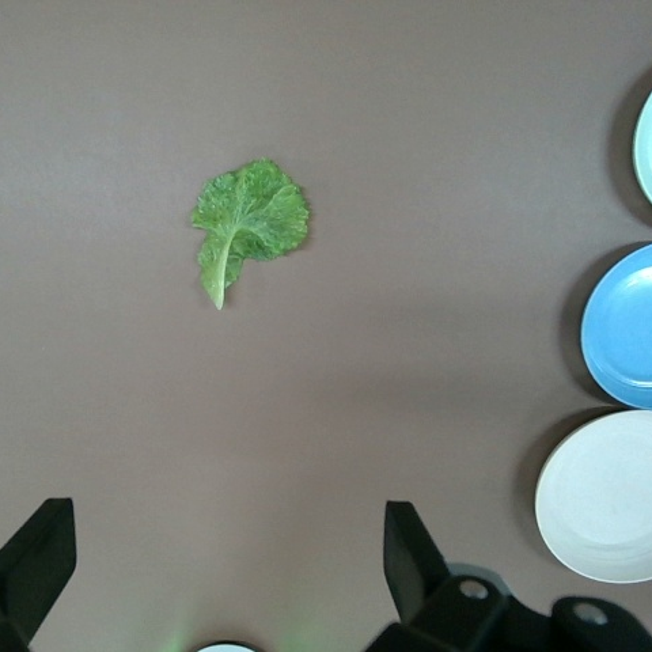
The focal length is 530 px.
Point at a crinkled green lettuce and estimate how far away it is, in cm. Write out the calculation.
Location: (253, 211)
Edges: (198, 258), (291, 181)
Size in the image = sqrt((291 - 198)^2 + (258 - 181)^2) = 121 px
Physical size ≈ 13.8 cm
Distance from the camera = focal length * physical size / size in the image = 530 * 13.8 / 121 = 60.4 cm
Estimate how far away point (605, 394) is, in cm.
63.7
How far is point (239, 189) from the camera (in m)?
0.598
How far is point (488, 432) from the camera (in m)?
0.650
